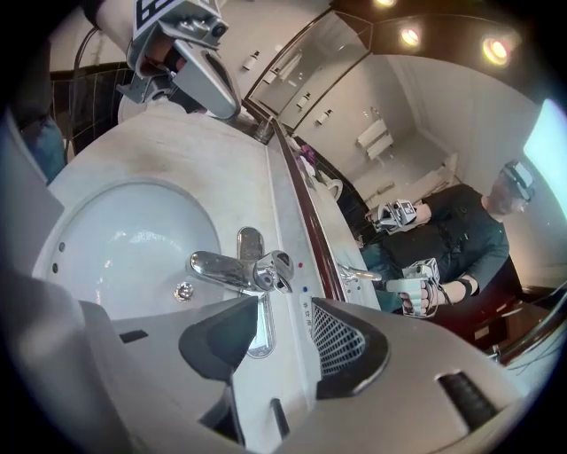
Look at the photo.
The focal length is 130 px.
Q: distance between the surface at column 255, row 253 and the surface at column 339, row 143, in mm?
Approximately 1561 mm.
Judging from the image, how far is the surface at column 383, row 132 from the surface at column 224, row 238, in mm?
Approximately 1834 mm.
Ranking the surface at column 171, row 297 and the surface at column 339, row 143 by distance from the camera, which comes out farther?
The surface at column 339, row 143.
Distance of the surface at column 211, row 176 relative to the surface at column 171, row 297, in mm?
Approximately 345 mm.
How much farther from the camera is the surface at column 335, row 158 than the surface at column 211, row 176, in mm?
Approximately 1096 mm.
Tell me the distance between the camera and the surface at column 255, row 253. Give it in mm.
Approximately 299 mm.
